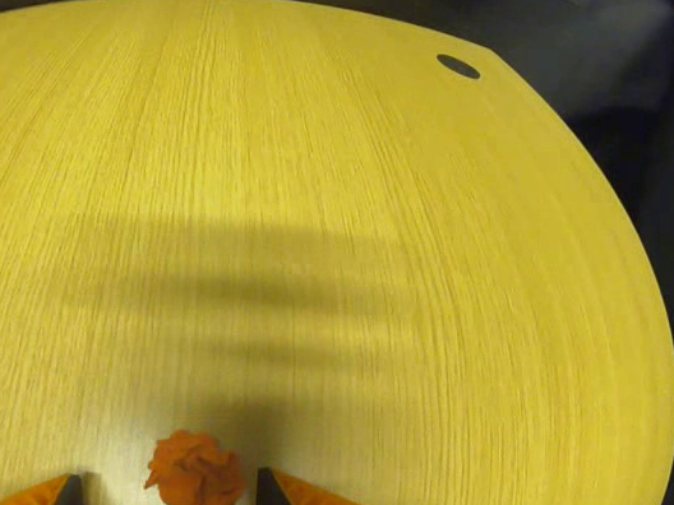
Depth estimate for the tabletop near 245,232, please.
~18.7 cm
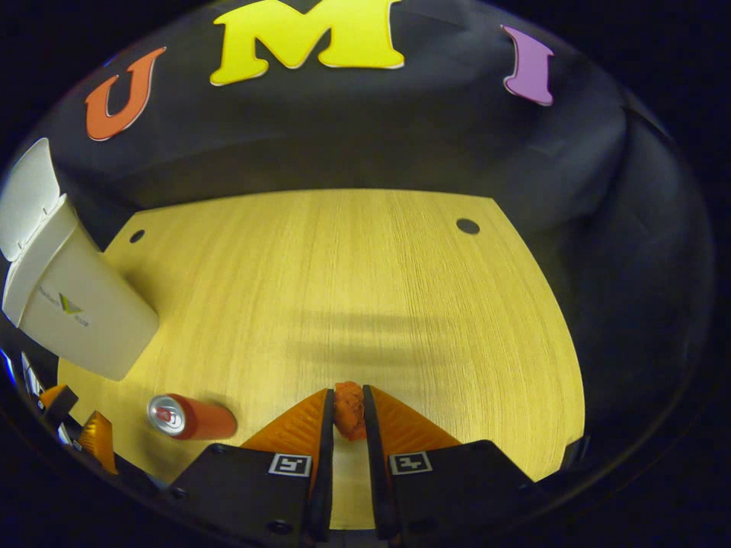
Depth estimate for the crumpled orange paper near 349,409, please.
~11.8 cm
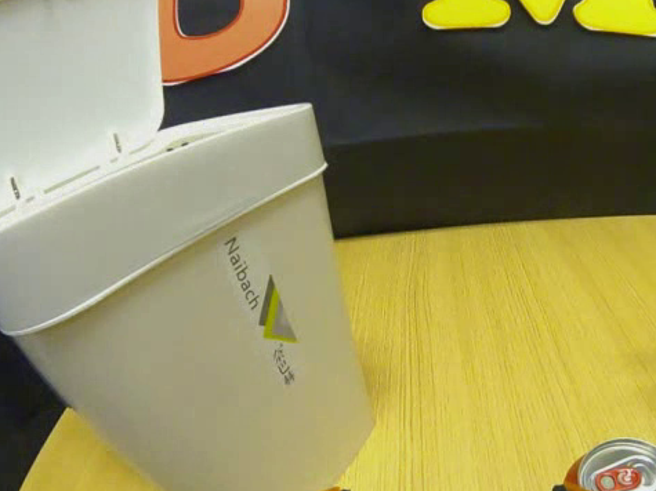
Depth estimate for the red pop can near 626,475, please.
~13.9 cm
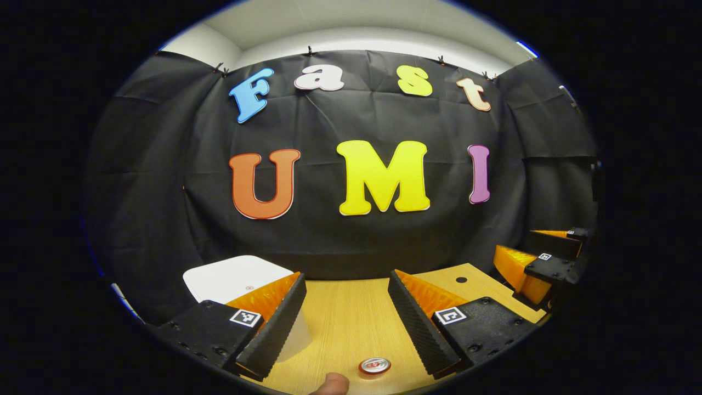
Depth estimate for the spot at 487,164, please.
~60.0 cm
